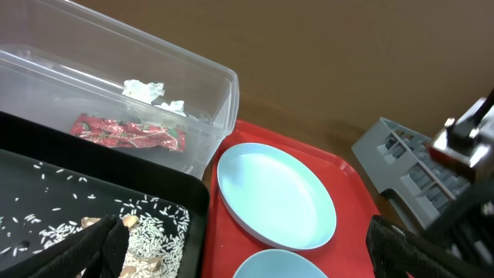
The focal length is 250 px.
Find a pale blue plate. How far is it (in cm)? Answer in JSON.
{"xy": [276, 199], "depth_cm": 36.1}
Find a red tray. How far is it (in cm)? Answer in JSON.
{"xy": [342, 259], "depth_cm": 32.7}
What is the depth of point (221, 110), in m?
0.378
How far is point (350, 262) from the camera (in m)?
0.330
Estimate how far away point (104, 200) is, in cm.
25.3
